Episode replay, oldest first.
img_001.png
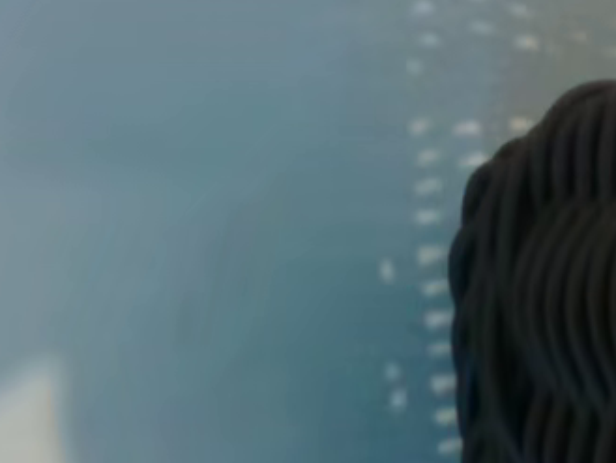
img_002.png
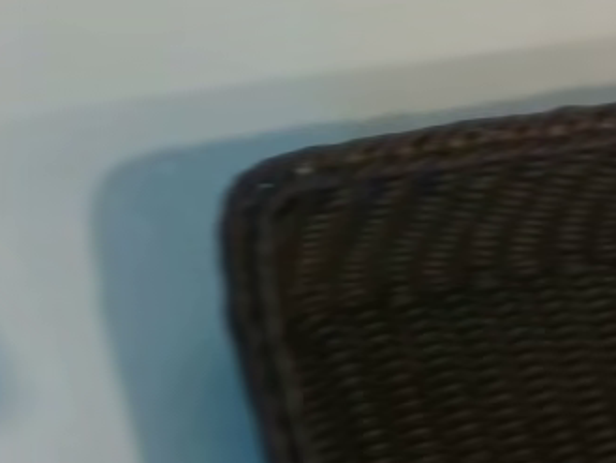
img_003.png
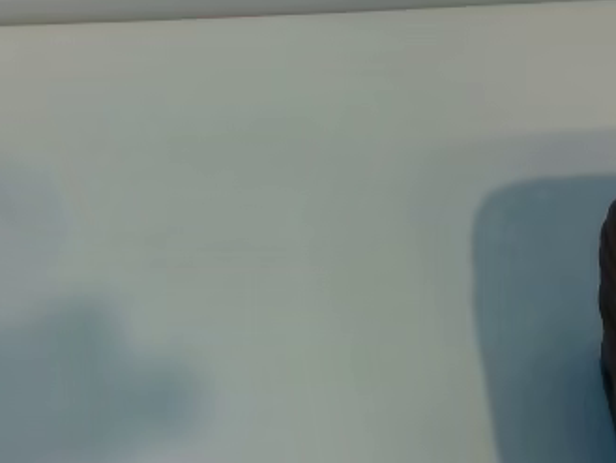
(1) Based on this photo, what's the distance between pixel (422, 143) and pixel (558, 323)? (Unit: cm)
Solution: about 12.3cm
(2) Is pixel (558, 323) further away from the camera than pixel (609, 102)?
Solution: no
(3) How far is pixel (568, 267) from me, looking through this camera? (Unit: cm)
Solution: about 49.7cm
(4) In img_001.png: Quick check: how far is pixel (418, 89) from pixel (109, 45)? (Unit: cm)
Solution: about 5.3cm
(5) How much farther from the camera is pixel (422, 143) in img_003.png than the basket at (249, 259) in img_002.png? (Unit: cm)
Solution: 17.1cm
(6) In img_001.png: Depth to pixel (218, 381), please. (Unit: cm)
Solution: about 15.0cm
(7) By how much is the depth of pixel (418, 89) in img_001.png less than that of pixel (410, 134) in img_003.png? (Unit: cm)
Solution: 36.6cm
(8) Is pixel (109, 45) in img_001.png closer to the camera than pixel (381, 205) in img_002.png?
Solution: yes
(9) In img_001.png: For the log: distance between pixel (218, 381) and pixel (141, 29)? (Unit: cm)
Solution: about 5.4cm
